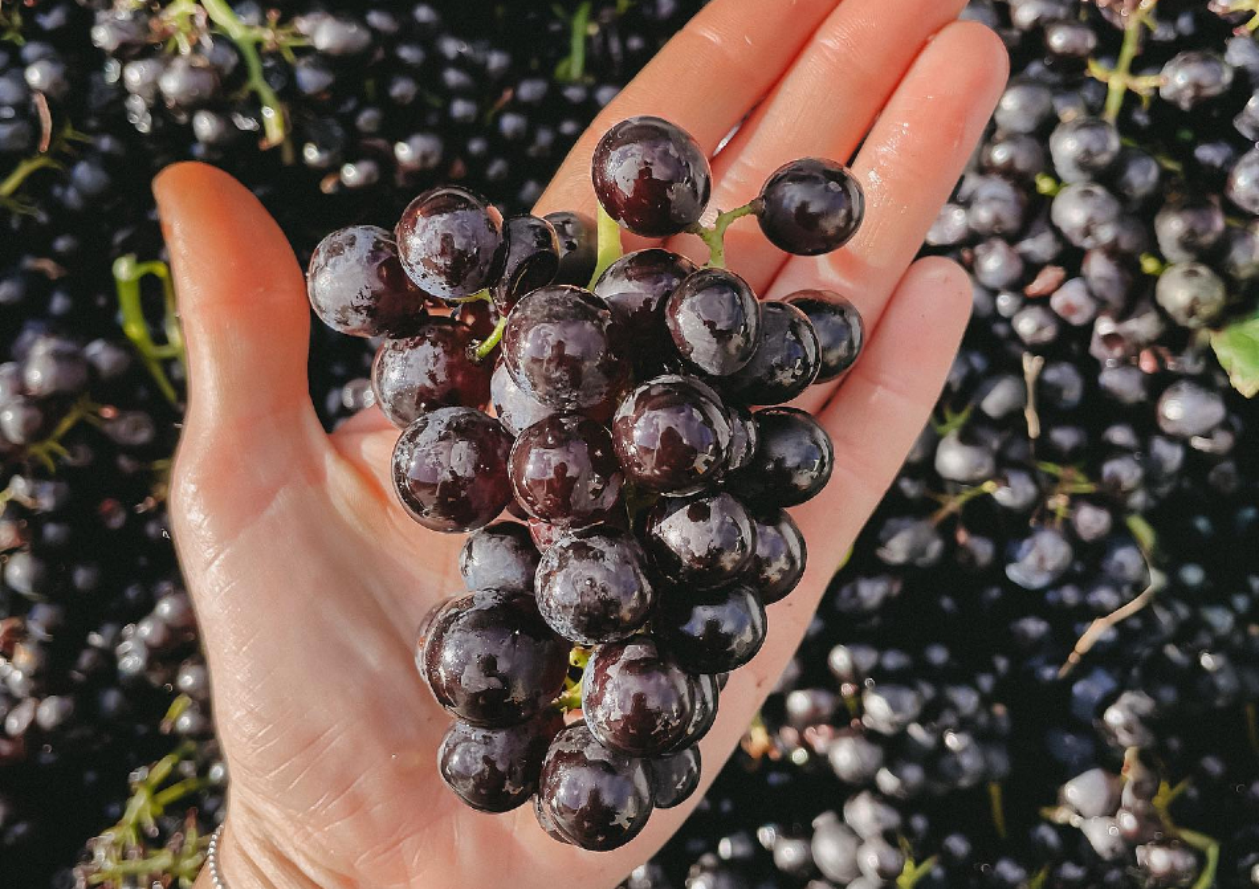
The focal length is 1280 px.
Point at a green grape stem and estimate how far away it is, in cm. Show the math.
Location: (141, 323)
Edge pixels: (130, 255), (175, 406)
Apparent span = √((175 - 130)² + (406 - 255)²) = 158 px
Real span ≈ 3.3 cm
Depth = focal length · real span / apparent span = 1280 · 3.3 / 158 = 26.7 cm
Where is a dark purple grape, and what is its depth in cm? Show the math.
Location: (493, 659)
Edge pixels: (424, 641), (565, 676)
Apparent span = √((565 - 424)² + (676 - 641)²) = 145 px
Real span ≈ 2.2 cm
Depth = focal length · real span / apparent span = 1280 · 2.2 / 145 = 19.4 cm
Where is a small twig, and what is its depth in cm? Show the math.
Location: (1031, 394)
Edge pixels: (1030, 353), (1033, 444)
Apparent span = √((1033 - 1030)² + (444 - 353)²) = 91 px
Real span ≈ 2.0 cm
Depth = focal length · real span / apparent span = 1280 · 2.0 / 91 = 28.1 cm
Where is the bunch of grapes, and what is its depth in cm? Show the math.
Location: (599, 461)
Edge pixels: (578, 843), (620, 122)
Apparent span = √((620 - 578)² + (843 - 122)²) = 722 px
Real span ≈ 11.4 cm
Depth = focal length · real span / apparent span = 1280 · 11.4 / 722 = 20.2 cm
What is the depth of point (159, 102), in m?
0.266
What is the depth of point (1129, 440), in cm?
27.5
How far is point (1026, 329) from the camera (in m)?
0.276
